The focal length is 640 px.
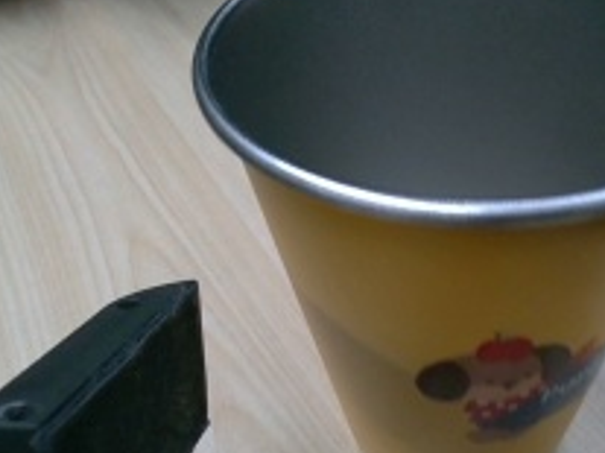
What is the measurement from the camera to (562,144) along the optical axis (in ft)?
0.454

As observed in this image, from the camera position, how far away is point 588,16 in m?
0.121

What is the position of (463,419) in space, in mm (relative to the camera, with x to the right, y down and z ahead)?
(30, 36, 113)

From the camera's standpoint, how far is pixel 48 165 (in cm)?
28.5

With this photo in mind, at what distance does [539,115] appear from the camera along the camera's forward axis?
140 millimetres

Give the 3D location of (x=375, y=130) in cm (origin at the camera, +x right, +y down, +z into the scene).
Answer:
(1.7, -2.2, 14.8)

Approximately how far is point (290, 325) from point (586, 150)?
0.108m

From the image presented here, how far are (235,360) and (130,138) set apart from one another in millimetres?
132

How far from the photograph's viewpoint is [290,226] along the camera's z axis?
92mm

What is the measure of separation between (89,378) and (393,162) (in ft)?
0.328

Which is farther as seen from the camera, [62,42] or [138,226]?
[62,42]

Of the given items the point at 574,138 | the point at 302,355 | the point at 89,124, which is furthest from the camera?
the point at 89,124

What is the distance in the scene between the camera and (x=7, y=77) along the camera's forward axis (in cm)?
34.2

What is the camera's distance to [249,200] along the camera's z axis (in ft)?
0.821

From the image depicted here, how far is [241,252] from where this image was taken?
0.231 metres

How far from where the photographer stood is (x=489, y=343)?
9.3cm

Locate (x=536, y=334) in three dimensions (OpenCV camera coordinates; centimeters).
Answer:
(3.5, 1.6, 9.1)

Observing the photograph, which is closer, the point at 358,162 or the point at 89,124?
the point at 358,162

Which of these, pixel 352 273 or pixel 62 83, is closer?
pixel 352 273

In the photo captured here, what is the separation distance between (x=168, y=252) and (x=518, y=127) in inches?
5.41

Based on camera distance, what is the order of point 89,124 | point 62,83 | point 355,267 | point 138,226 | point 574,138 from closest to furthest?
point 355,267
point 574,138
point 138,226
point 89,124
point 62,83

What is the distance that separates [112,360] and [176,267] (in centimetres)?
15.8

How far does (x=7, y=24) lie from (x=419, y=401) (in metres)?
0.356
